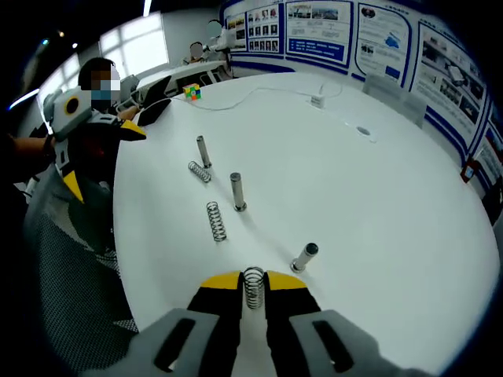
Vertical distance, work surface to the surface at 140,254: 0.0 in
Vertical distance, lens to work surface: 7.1 in
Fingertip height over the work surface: 1.7 in
